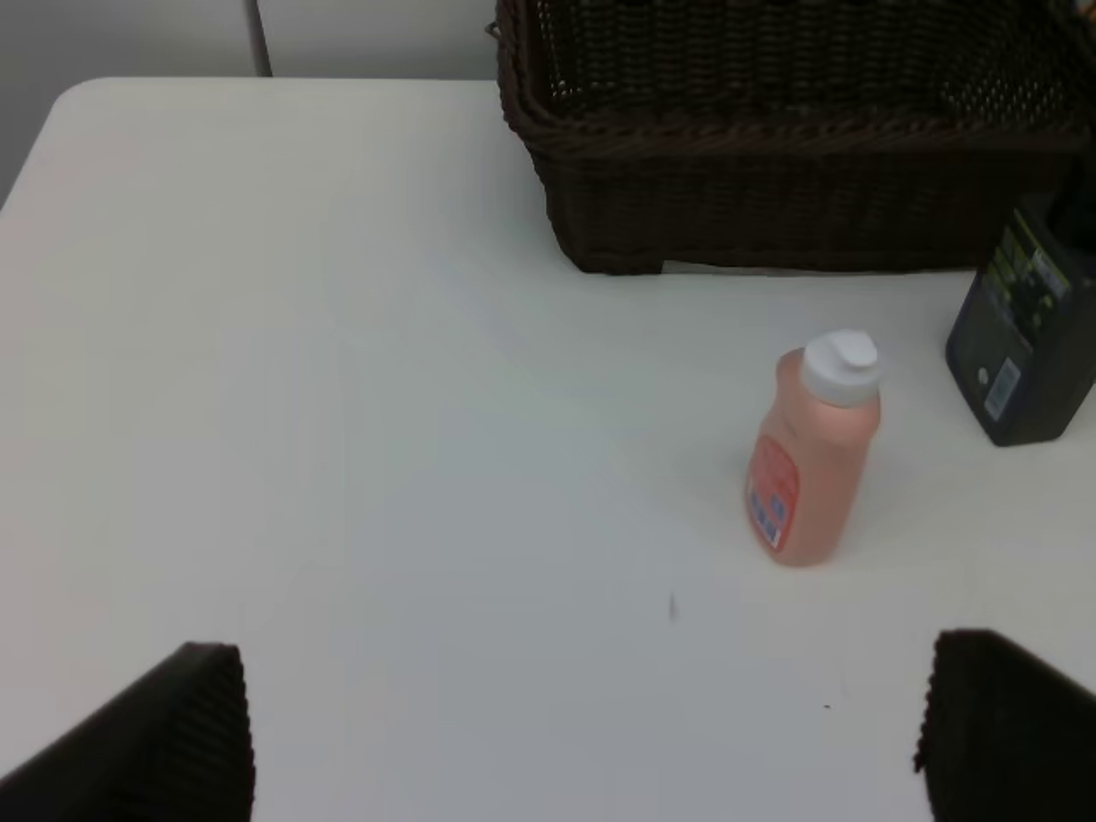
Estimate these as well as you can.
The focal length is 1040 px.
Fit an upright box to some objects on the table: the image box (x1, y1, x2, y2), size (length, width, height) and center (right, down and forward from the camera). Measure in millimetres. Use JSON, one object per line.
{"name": "pink bottle", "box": [745, 331, 880, 565], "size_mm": [45, 25, 115], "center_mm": [100, 18, 407]}

